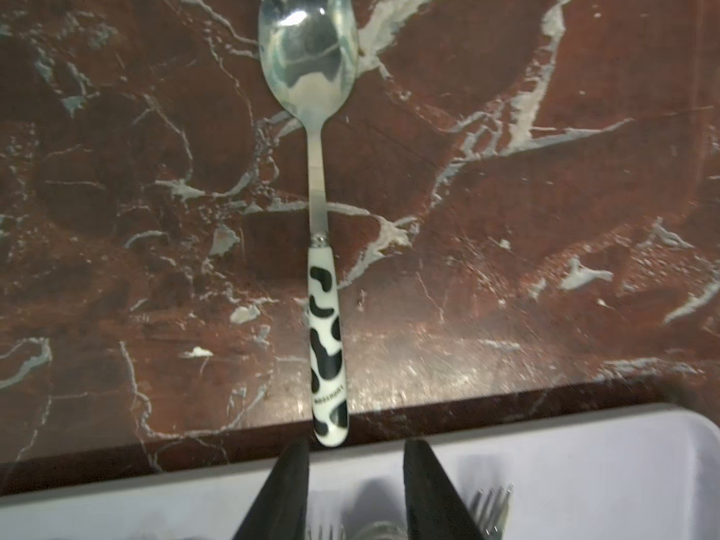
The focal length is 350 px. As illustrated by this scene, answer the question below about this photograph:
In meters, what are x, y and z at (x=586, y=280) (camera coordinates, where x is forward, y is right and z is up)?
(0.165, 0.106, -0.004)

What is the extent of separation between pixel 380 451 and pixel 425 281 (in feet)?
0.24

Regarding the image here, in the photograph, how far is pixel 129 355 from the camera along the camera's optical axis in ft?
0.51

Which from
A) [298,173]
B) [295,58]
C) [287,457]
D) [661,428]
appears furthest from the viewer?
[661,428]

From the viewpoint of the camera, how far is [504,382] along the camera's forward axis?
172 mm

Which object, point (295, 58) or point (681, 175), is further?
point (681, 175)

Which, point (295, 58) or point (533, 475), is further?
point (533, 475)

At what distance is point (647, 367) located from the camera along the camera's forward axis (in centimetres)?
17.7

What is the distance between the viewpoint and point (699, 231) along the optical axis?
6.52 inches

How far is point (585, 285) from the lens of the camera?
166 mm

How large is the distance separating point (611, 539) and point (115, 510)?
9.82 inches

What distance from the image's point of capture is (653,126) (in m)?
0.15

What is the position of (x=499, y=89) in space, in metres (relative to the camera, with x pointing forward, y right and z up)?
(0.146, 0.059, 0.072)

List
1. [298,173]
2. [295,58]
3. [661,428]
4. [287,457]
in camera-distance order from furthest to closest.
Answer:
1. [661,428]
2. [298,173]
3. [295,58]
4. [287,457]

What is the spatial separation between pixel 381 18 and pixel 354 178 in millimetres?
60

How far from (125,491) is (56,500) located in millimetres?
29

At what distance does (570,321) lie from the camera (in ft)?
0.55

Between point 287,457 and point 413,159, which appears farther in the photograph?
point 413,159

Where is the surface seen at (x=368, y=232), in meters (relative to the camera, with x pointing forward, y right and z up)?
(0.152, 0.004, 0.016)

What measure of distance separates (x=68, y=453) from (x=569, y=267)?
244mm

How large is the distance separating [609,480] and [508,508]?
0.176 ft

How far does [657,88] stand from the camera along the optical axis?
0.497 ft

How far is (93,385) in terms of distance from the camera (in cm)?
15.5
